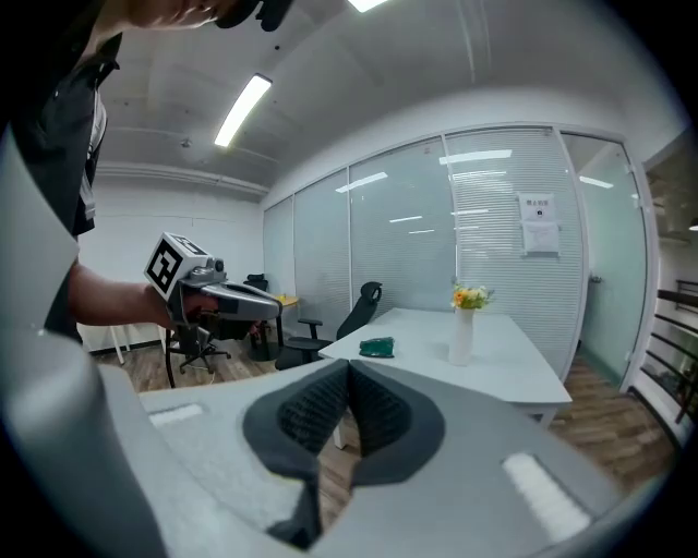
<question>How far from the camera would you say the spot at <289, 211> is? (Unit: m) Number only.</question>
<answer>2.52</answer>
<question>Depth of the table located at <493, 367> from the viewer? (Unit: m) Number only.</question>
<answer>0.47</answer>
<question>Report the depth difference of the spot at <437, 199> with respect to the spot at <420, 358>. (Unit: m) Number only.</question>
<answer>0.64</answer>
